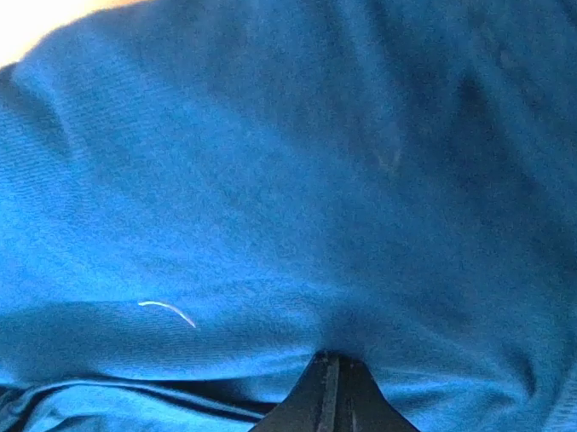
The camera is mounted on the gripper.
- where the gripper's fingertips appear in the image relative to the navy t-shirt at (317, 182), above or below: below
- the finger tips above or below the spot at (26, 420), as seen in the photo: above
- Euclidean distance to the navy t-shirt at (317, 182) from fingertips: 5.8 centimeters
